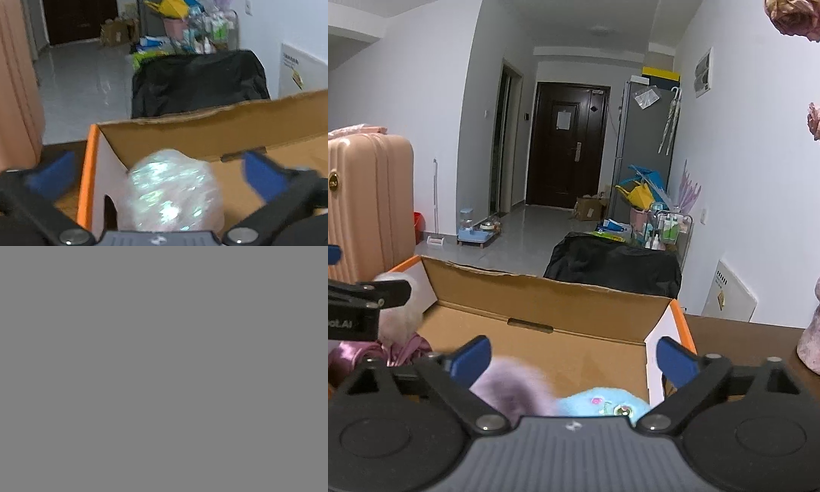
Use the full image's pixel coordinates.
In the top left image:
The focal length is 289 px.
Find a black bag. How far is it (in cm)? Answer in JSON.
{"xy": [199, 82], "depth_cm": 105.8}
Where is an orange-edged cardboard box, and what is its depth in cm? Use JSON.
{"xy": [219, 117], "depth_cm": 30.0}
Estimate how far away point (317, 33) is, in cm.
105.3
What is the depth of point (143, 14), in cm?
277.5
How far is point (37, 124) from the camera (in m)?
0.311
